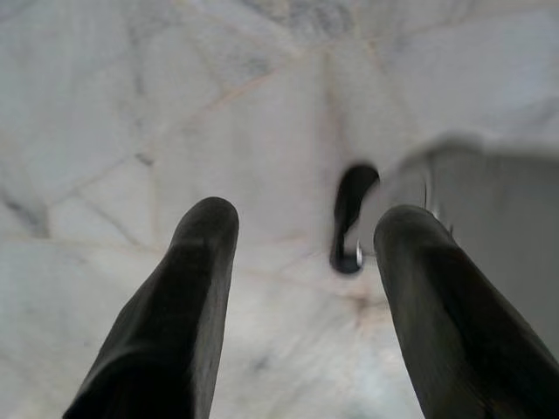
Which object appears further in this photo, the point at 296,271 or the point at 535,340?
the point at 296,271

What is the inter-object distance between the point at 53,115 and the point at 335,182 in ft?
1.73

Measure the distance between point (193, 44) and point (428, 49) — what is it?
0.41 metres

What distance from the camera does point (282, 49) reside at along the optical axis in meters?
0.61

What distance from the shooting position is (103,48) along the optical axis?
2.081ft

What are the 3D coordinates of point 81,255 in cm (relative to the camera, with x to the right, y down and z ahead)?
(-37.5, 8.5, 66.8)

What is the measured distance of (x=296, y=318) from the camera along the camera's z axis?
0.64 meters

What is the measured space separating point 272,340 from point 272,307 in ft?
0.20

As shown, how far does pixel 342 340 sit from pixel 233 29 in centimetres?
58.3

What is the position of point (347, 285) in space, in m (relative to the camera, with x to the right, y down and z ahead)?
(0.118, 0.135, 0.634)

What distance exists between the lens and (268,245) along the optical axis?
2.093ft

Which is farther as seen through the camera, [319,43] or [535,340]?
[319,43]

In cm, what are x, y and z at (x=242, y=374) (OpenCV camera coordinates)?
(-7.1, 30.3, 65.6)

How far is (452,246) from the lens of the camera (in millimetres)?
77

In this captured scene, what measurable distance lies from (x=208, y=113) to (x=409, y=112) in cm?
35.0

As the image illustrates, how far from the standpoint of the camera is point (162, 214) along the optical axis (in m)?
0.65

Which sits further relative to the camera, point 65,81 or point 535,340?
point 65,81

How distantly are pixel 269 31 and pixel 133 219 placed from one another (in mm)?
414

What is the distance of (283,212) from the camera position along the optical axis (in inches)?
24.87

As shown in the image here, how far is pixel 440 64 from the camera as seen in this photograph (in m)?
0.60

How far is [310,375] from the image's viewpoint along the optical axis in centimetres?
64.8
